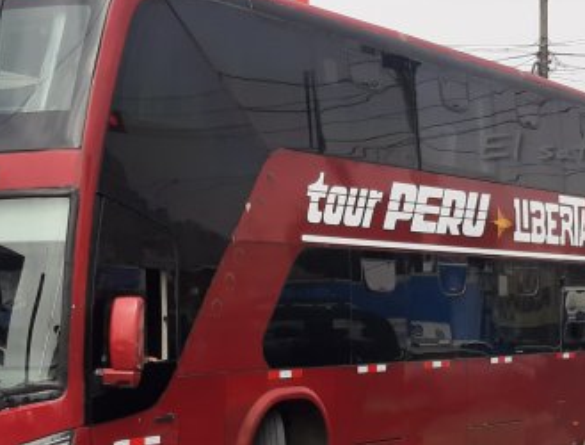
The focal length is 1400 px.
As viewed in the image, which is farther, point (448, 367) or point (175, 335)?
point (448, 367)

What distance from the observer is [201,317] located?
31.5ft

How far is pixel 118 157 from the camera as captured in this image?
8951 millimetres

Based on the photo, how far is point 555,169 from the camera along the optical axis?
48.1 ft

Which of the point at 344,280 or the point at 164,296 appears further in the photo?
the point at 344,280

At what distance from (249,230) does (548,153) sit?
17.8ft

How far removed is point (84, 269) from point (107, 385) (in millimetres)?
734

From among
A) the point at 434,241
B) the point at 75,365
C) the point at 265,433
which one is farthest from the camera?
the point at 434,241

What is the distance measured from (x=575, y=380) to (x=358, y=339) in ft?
14.8

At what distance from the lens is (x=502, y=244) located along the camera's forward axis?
13.5 meters

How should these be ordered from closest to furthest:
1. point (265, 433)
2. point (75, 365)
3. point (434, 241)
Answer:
point (75, 365) < point (265, 433) < point (434, 241)

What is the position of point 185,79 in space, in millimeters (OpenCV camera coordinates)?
(-733, -984, 9627)

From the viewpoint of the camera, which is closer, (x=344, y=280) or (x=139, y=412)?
(x=139, y=412)

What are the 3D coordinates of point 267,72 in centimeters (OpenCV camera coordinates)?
(-19, -113, 1050)

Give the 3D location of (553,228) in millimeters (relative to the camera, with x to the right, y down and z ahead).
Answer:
(2689, 63, 14509)

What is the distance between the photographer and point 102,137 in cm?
882

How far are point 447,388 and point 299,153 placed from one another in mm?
3022

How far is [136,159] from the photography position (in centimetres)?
912

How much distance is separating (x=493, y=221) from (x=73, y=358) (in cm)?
590

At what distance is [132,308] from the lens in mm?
8394

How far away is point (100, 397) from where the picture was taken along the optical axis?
8.65m

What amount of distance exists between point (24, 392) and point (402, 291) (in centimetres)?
432

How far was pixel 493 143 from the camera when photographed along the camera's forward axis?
44.3 ft
